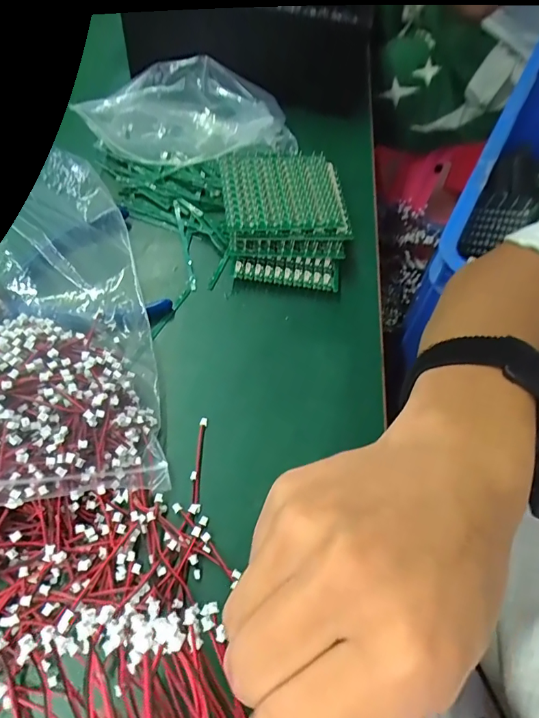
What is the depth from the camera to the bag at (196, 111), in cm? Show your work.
Edges: (86, 125), (276, 100)
True size parallel to the image plane ≈ 16.4 cm
Size in pixels = sqrt((276 - 86)^2 + (125 - 100)^2) = 192 px
Focal length ≈ 450 px
Depth = focal length * true size / size in pixels = 450 * 16.4 / 192 = 38.4 cm
